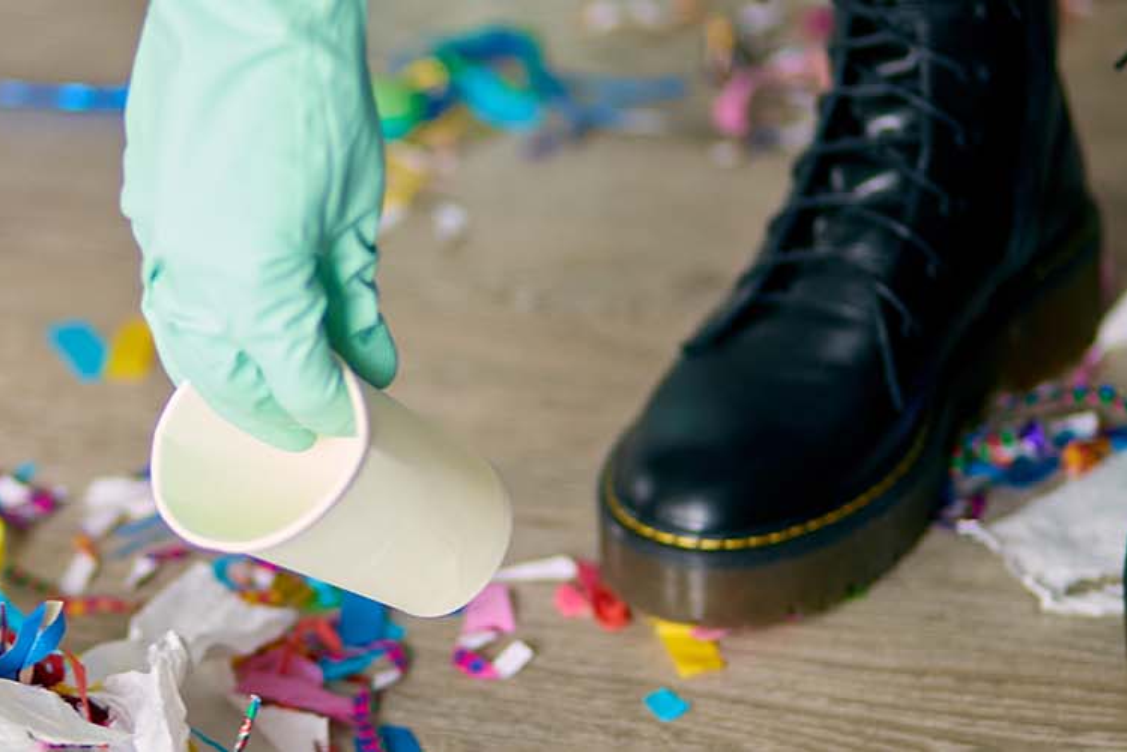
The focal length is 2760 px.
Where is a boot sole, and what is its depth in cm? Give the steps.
Location: (879, 507)
Edges: (658, 615), (1100, 304)
Apparent span = √((1100 − 658)² + (615 − 304)²) = 540 px
Actual span ≈ 17.2 cm
Distance from the camera = focal length × actual span / apparent span = 2760 × 17.2 / 540 = 87.9 cm
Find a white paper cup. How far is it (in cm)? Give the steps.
Location: (338, 501)
Edges: (152, 462), (507, 540)
Apparent span = √((507 − 152)² + (540 − 462)²) = 363 px
Actual span ≈ 10.0 cm
Distance from the camera = focal length × actual span / apparent span = 2760 × 10.0 / 363 = 76.0 cm
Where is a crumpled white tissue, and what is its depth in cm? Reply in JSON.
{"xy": [1073, 536], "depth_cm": 90.8}
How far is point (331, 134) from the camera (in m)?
0.72
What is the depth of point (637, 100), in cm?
121.3
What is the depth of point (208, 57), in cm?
71.6
